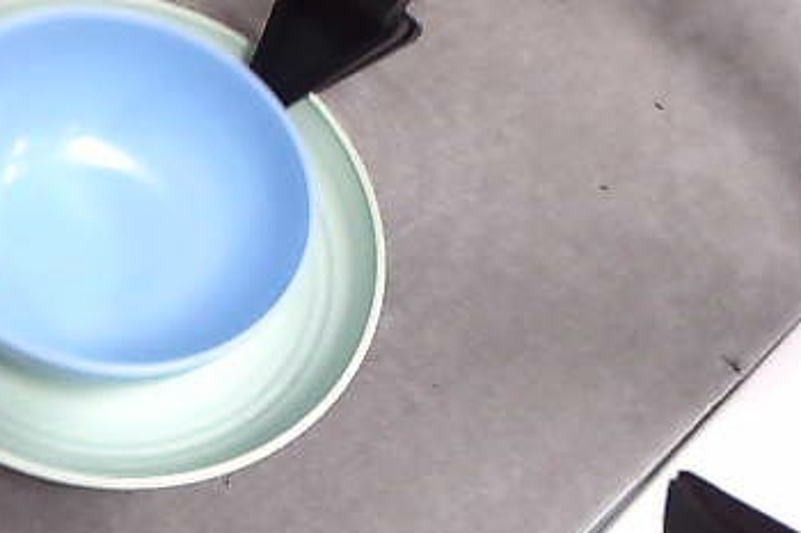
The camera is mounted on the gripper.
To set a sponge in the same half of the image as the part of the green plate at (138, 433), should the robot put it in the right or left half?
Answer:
left
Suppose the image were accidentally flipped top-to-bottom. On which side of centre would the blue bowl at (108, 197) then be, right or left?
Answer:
left
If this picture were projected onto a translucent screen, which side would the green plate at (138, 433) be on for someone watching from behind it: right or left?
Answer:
right
